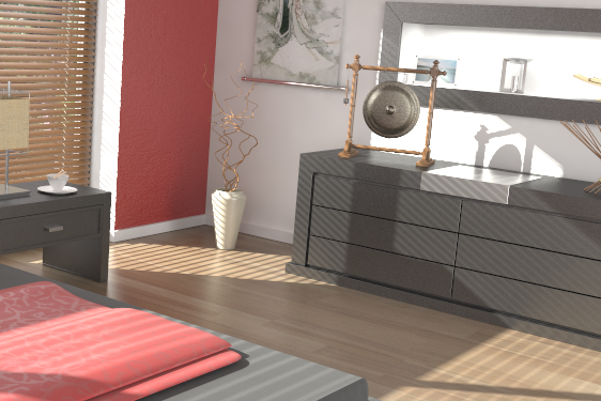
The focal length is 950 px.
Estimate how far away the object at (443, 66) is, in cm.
487.1
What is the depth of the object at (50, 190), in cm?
427.2
